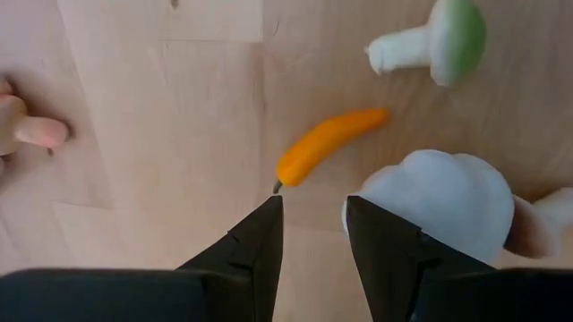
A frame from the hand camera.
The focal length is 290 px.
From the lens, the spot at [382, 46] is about 0.106 m away.
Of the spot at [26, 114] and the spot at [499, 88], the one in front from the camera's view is the spot at [499, 88].
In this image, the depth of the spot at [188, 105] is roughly 0.137 m.
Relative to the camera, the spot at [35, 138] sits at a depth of 0.147 m.
